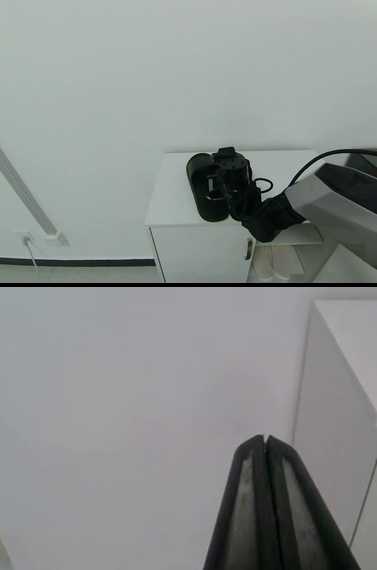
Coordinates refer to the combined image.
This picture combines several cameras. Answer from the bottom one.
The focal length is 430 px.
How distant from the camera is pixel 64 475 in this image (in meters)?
0.702

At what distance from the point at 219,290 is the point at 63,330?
204 millimetres

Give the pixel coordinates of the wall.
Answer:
[74, 425]

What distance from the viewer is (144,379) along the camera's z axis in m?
0.606

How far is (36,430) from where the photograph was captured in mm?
655

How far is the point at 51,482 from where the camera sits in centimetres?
71.1

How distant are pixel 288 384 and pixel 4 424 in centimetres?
41.6

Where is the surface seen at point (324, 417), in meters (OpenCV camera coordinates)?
(0.151, -0.013, 0.466)

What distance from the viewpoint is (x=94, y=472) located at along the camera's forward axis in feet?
2.287

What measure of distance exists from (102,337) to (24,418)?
17.8cm

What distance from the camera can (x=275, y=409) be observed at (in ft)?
2.038

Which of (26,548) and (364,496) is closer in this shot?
(364,496)

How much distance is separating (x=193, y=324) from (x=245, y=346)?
7.5 centimetres

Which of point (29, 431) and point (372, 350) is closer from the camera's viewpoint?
point (372, 350)

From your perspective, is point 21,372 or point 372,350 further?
point 21,372

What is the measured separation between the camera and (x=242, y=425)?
2.098 ft

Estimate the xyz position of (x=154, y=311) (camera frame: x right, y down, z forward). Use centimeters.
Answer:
(-4.0, -14.6, 55.6)

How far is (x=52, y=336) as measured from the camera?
576 millimetres
